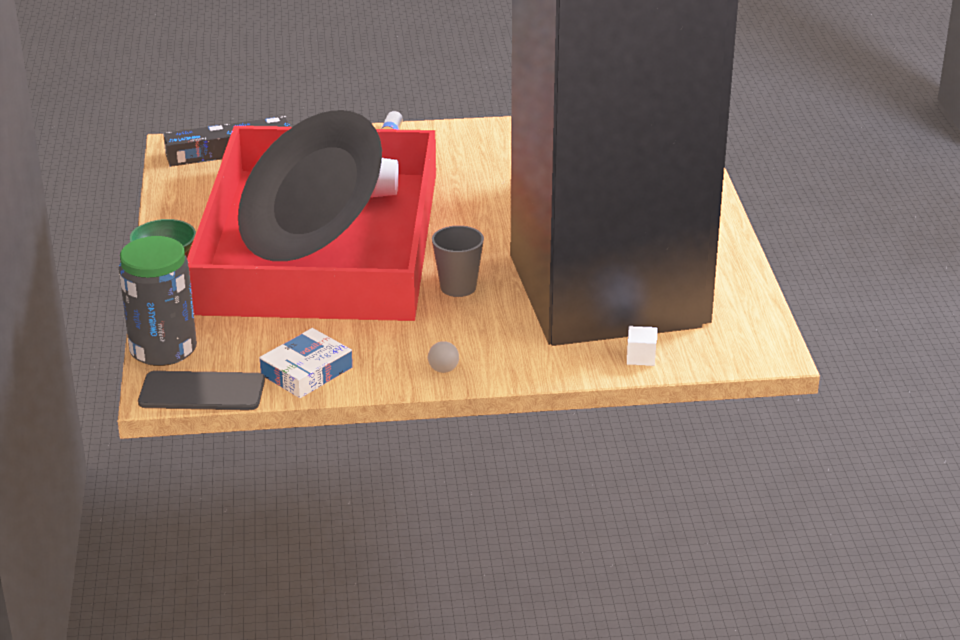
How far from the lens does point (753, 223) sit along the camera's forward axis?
153.14 inches

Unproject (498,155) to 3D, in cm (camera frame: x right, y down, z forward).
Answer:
(2.8, -25.2, 276.6)

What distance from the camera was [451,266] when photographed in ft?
7.87

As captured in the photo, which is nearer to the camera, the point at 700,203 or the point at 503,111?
the point at 700,203

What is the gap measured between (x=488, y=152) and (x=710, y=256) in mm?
568

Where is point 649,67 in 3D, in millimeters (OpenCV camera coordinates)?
(201, -299, 2140)

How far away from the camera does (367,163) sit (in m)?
2.44

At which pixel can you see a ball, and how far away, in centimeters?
(443,357), 225.7 centimeters

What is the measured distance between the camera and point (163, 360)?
7.498ft

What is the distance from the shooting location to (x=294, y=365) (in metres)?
2.25

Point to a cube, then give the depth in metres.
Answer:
(641,346), 2.279 metres

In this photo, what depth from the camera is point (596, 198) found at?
2224 mm

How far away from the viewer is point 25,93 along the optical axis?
2.75m

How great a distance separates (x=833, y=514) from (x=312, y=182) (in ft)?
3.75

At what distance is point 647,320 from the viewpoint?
2.34 m

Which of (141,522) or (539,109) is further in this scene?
(141,522)

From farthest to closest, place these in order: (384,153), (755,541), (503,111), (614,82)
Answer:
(503,111)
(755,541)
(384,153)
(614,82)

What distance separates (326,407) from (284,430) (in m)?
1.07

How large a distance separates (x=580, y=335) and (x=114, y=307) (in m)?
1.55
